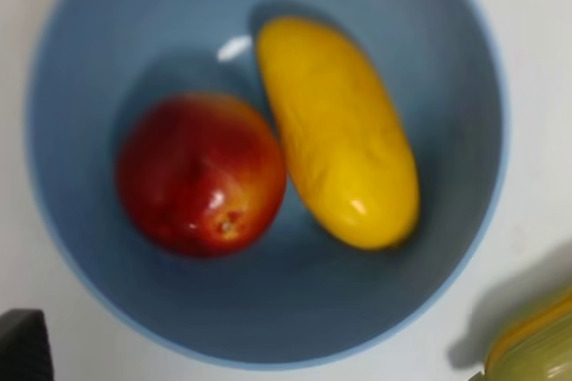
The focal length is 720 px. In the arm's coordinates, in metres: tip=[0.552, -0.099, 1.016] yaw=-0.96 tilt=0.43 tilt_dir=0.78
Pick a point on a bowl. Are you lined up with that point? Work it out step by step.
Bowl: at (157, 21)
Going straight down, the gripper lands at: (349, 252)
Offset right in the image: about -0.091 m
Offset up in the image: about 0.111 m
Image right, in the arm's axes = (cos(yaw), sin(yaw)) = (cos(-0.96), sin(-0.96)) = (0.574, -0.819)
Image up, in the arm's axes = (-sin(yaw), cos(yaw)) = (0.819, 0.574)
Move = offset right * image right + offset up * image up = -0.091 * (0.574, -0.819) + 0.111 * (0.819, 0.574) = (0.039, 0.138) m
Goal = tip + move = (0.552, -0.099) + (0.039, 0.138) = (0.591, 0.039) m
Length of the move = sqrt(0.039^2 + 0.138^2) = 0.143 m
Lined up (within 0.02 m)? 0.143 >= 0.02, so no
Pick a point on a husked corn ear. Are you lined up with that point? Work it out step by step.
Husked corn ear: at (563, 341)
Going straight down, the gripper lands at: (349, 252)
Offset right in the image: about 0.105 m
Offset up in the image: about -0.043 m
Image right, in the arm's axes = (cos(yaw), sin(yaw)) = (cos(-0.96), sin(-0.96)) = (0.574, -0.819)
Image up, in the arm's axes = (-sin(yaw), cos(yaw)) = (0.819, 0.574)
Move = offset right * image right + offset up * image up = 0.105 * (0.574, -0.819) + (-0.043) * (0.819, 0.574) = (0.025, -0.111) m
Goal = tip + move = (0.552, -0.099) + (0.025, -0.111) = (0.577, -0.210) m
Length of the move = sqrt(0.025^2 + (-0.111)^2) = 0.114 m
Lined up (within 0.02 m)? 0.114 >= 0.02, so no
